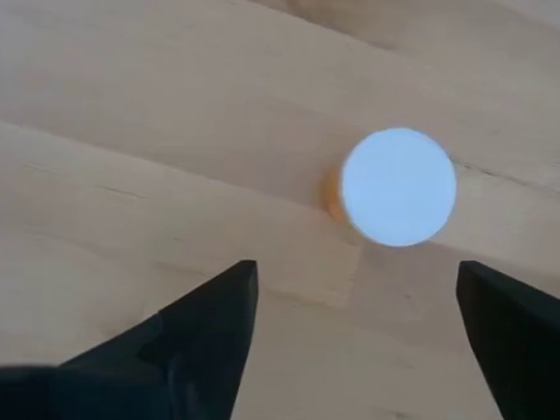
range to the spot at pixel (536,79) (meters) = 0.217
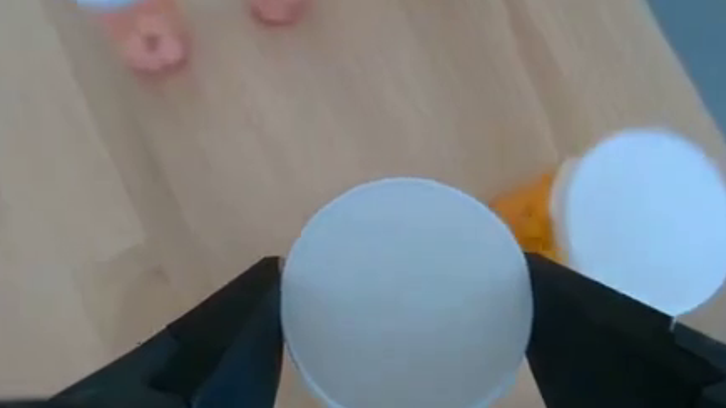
range to the spot at pixel (337,174) (meters) = 0.190
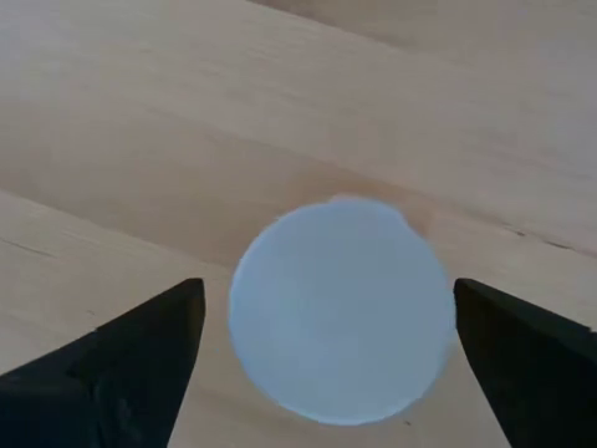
range to the spot at pixel (112,40) (meters) = 0.146
